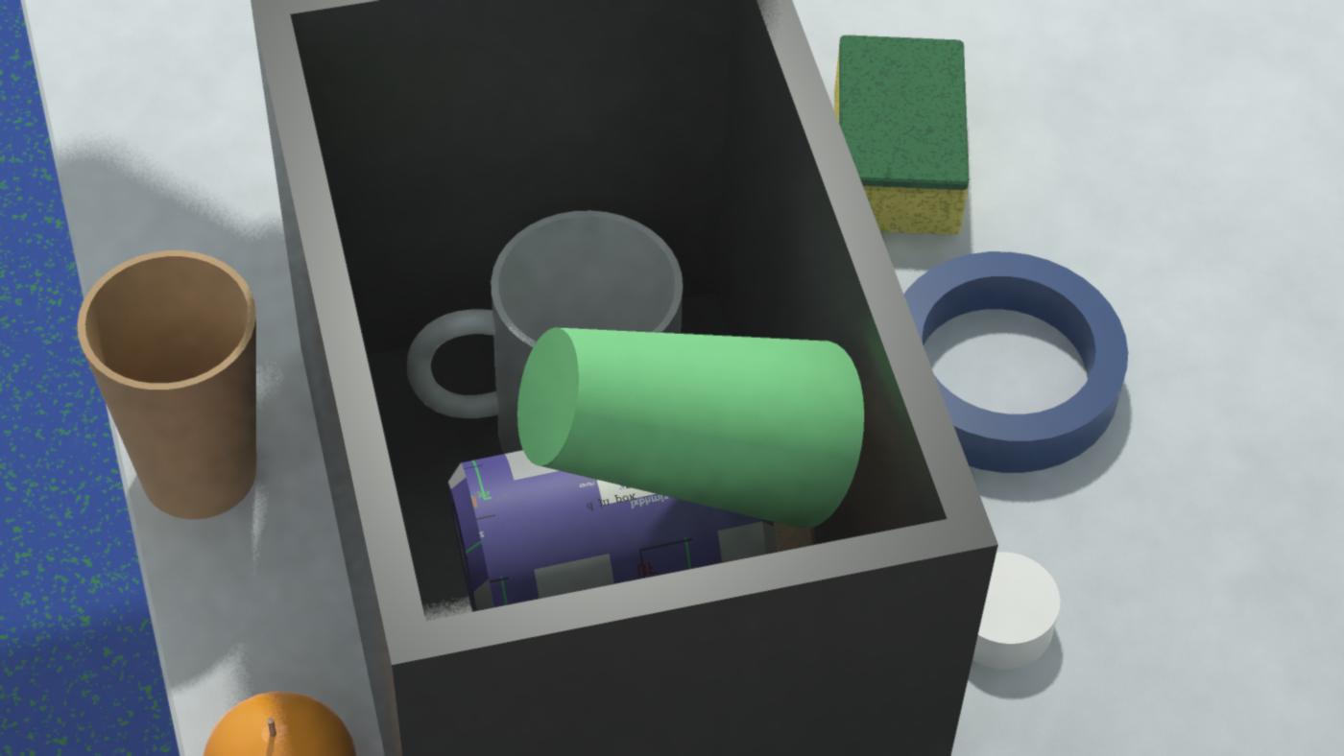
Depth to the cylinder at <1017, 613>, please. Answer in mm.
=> Around 1086 mm.
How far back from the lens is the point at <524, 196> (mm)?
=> Approximately 1119 mm.
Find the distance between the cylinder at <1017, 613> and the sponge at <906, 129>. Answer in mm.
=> Straight line: 250 mm.
